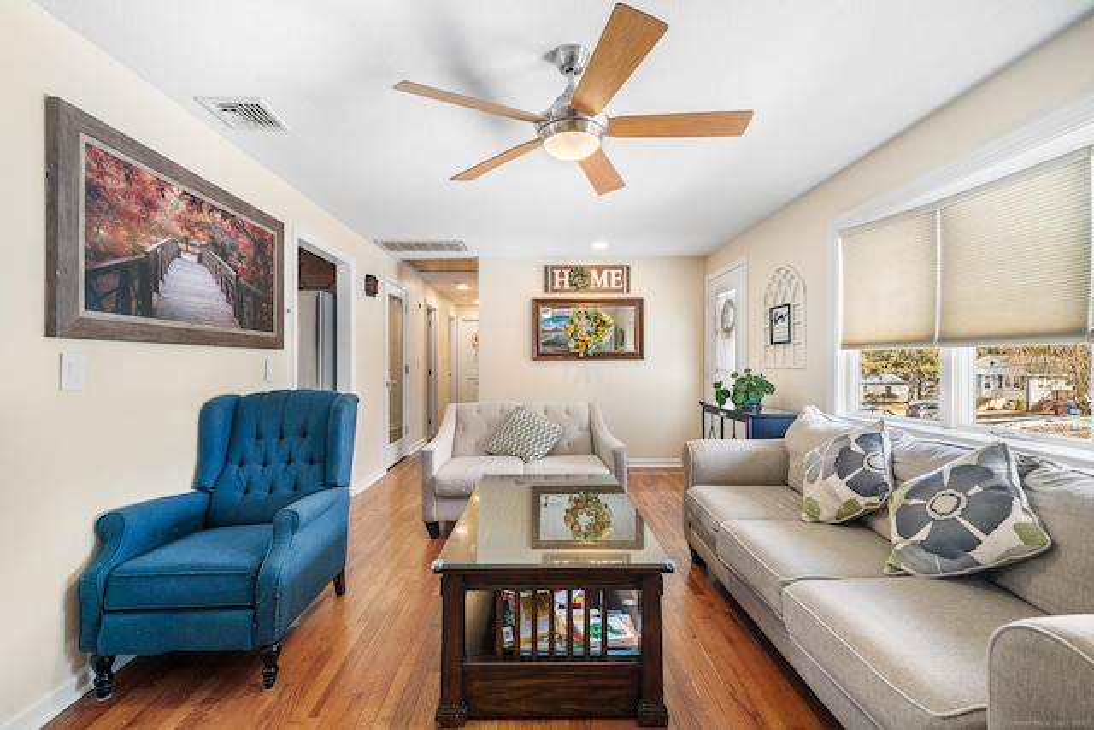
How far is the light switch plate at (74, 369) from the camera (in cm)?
164.2
